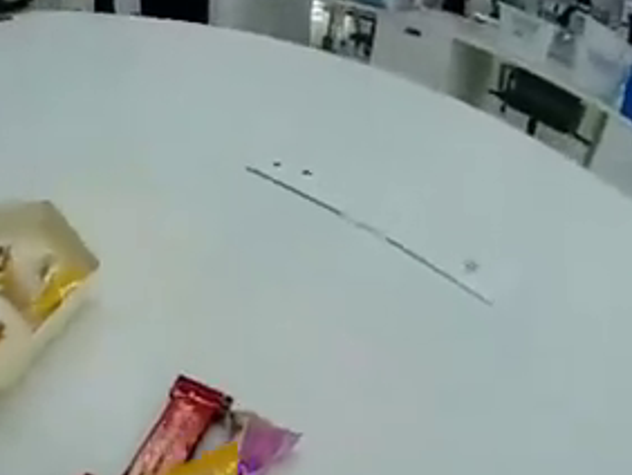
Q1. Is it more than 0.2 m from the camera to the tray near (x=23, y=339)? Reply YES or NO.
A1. YES

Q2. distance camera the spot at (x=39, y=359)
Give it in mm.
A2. approximately 268 mm

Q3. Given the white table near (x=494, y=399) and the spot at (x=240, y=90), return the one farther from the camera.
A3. the spot at (x=240, y=90)

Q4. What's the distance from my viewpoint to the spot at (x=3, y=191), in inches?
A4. approximately 16.9 in

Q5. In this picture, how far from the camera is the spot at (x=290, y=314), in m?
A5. approximately 0.348 m

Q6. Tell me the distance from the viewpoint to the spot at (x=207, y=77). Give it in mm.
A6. approximately 794 mm

